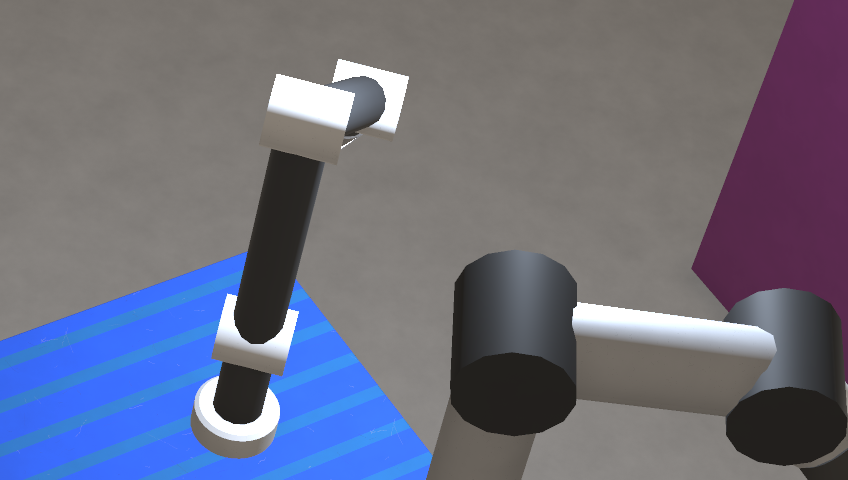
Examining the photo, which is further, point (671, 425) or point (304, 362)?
point (671, 425)

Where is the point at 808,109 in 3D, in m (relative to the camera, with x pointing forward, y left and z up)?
(4.149, -0.490, 0.166)

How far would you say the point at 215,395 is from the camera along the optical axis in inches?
123.49

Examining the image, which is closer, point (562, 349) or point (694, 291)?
point (562, 349)

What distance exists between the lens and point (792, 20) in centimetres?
412.0

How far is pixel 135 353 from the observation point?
3.22 meters

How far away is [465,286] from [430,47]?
81.03 inches

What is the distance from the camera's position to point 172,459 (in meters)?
3.14

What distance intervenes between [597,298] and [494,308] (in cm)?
181.2

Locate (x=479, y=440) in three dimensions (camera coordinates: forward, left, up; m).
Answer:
(2.674, -0.046, -0.165)

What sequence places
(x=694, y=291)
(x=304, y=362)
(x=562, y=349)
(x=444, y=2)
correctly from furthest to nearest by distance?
(x=444, y=2)
(x=694, y=291)
(x=304, y=362)
(x=562, y=349)

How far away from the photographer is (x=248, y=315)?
301.7cm

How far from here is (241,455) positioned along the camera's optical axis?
3.15m

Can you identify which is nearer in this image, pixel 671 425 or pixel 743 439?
pixel 743 439

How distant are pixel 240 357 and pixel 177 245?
127.7 centimetres

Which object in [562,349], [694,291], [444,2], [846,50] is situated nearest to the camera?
[562,349]

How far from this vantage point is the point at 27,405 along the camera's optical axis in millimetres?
3147

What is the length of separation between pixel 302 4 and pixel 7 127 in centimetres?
51.4

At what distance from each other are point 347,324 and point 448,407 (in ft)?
5.23

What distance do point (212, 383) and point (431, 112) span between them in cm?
147.1

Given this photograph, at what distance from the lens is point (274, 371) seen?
3065 millimetres

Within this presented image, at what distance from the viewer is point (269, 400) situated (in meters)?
3.17

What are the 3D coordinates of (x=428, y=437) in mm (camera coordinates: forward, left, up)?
(4180, -6, -254)
